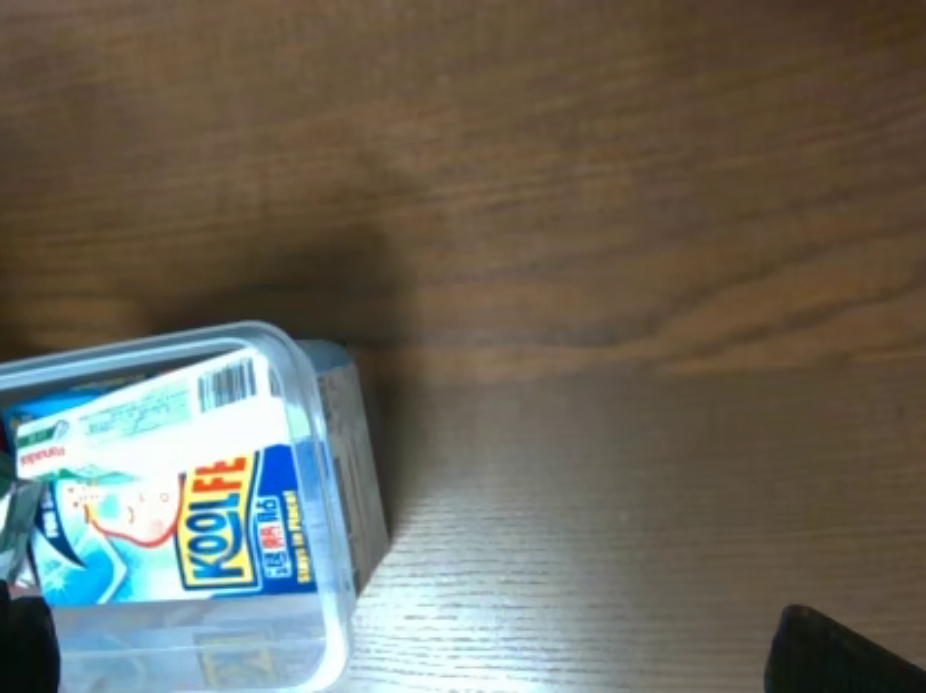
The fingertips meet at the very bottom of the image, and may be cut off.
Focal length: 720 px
Operator: Check whether the container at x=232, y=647 lies right of the TCP. (yes/no)
Robot: no
Operator: How far should I advance the hand so its fingertips are level with the container? In m, please.
Robot: ~0.170 m
